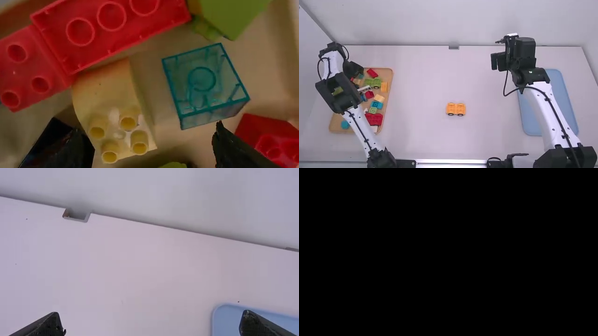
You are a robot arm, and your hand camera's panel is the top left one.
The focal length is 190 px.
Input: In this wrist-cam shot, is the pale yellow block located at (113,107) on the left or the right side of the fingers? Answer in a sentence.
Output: To bring the tool in line with the pale yellow block located at (113,107), nudge it left.
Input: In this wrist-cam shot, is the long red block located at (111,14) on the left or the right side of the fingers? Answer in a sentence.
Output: To bring the tool in line with the long red block located at (111,14), nudge it left.
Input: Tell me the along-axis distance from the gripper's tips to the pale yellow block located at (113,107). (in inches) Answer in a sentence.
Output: Along the tool axis, the pale yellow block located at (113,107) sits beyond the tool tip by 0.4 in.
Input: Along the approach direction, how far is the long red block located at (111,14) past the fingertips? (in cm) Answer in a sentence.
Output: The gripper's remaining advance to be level with the long red block located at (111,14) is 2.1 cm.
